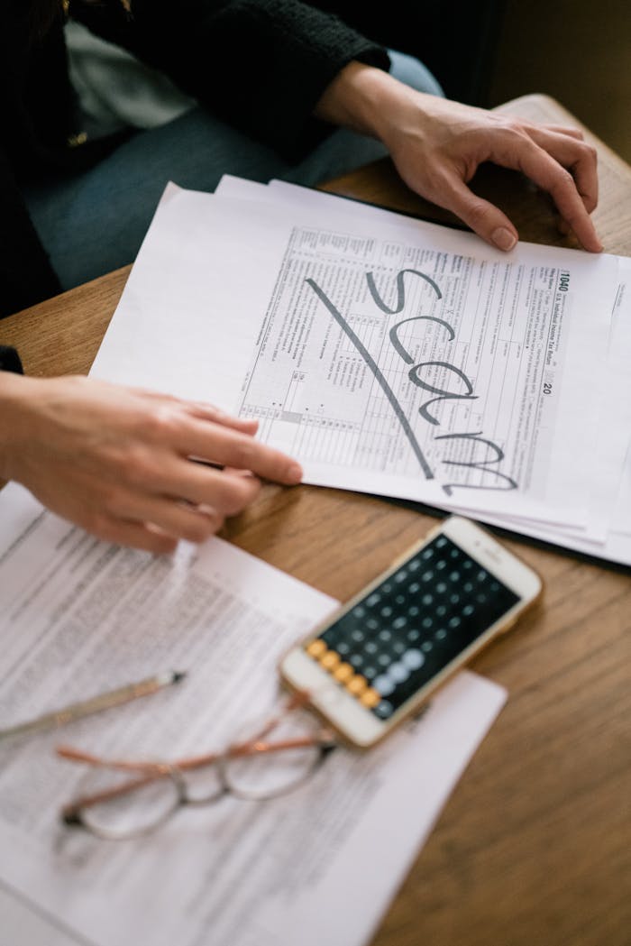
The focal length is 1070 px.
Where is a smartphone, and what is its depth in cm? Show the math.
Location: (410, 631)
Edge pixels: (314, 707), (509, 552)
Apparent size = √((509 - 314)² + (707 - 552)²) = 249 px
True size ≈ 12.0 cm
Distance from the camera = focal length × true size / apparent size = 1070 × 12.0 / 249 = 51.6 cm
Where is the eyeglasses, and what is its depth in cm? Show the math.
Location: (198, 776)
Edge pixels: (62, 814), (333, 737)
Apparent size = √((333 - 62)² + (814 - 737)²) = 282 px
True size ≈ 12.9 cm
Distance from the camera = focal length × true size / apparent size = 1070 × 12.9 / 282 = 48.9 cm
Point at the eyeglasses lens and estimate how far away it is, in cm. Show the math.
Location: (127, 803)
Edge pixels: (81, 809), (178, 799)
Apparent size = √((178 - 81)² + (809 - 799)²) = 98 px
True size ≈ 4.4 cm
Distance from the camera = focal length × true size / apparent size = 1070 × 4.4 / 98 = 48.0 cm
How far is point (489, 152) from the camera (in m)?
0.66
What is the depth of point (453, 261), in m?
0.64
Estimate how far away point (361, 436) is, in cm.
58.0
